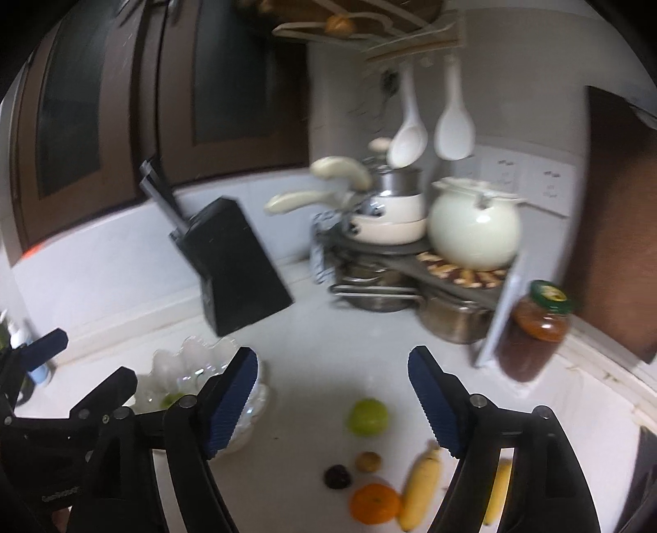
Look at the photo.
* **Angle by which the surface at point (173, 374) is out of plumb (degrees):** 41 deg
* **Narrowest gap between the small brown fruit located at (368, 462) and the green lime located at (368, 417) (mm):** 24 mm
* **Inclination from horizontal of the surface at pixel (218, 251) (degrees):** 90 deg
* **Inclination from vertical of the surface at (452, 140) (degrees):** 2 deg
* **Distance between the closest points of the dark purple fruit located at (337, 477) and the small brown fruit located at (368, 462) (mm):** 14 mm
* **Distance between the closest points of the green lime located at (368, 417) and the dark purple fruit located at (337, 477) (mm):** 46 mm
